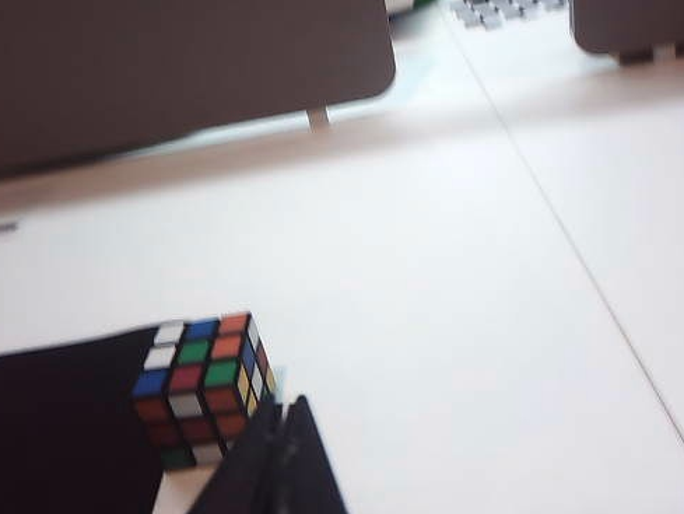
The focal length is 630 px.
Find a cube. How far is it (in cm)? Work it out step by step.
Pixel: (204, 380)
Edges: (138, 412), (269, 364)
Size in pixels = sqrt((269 - 138)**2 + (412 - 364)**2) = 140 px
Physical size ~ 7.9 cm
Distance from the camera = focal length * physical size / size in pixels = 630 * 7.9 / 140 = 35.5 cm
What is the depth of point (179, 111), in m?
0.743
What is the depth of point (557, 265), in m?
0.445
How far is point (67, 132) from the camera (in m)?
0.757
